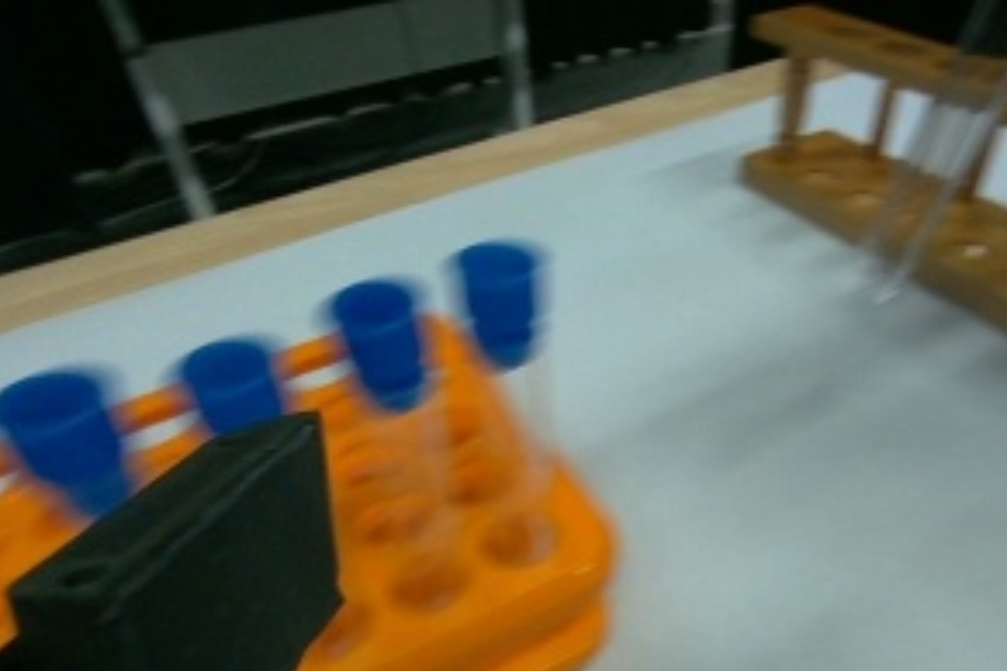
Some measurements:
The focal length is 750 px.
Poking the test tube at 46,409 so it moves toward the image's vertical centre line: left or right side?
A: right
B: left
B
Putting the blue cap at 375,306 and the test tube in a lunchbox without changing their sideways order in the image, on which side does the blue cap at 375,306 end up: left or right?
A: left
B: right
B
